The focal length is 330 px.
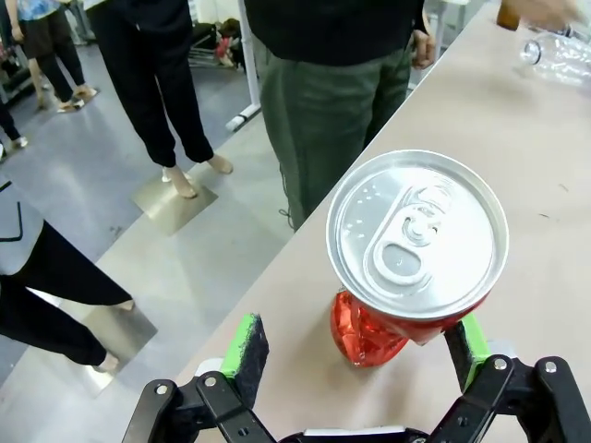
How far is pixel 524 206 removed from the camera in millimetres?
240

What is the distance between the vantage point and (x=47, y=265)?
0.680 metres

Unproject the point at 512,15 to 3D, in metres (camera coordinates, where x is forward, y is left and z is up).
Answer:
(0.515, -0.473, 0.465)

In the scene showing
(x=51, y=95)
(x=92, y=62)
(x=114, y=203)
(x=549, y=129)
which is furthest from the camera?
(x=92, y=62)

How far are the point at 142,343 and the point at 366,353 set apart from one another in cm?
115.4

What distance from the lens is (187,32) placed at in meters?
0.930

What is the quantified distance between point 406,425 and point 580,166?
1.077ft

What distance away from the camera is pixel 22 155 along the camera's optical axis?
2005mm

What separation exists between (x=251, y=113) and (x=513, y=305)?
1.883m

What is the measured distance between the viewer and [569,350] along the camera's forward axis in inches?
6.37

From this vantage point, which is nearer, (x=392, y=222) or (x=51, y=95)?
(x=392, y=222)

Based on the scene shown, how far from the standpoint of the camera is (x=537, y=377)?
73 mm

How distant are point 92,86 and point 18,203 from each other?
2.718 meters

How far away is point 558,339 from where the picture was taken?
168 mm

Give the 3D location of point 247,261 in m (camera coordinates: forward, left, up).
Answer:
(1.271, 0.190, -0.134)

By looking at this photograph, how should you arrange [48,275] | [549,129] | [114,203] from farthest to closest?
[114,203] > [48,275] > [549,129]

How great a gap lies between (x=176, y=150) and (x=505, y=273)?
1766 mm

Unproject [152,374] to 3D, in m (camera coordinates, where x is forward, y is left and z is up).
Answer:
(1.005, 0.496, -0.510)

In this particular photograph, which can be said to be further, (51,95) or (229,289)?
(51,95)

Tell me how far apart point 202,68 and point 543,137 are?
8.447 ft

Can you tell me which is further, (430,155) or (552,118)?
(552,118)

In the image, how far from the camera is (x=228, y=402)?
8.2 cm

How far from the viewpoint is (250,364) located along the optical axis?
11.2 centimetres
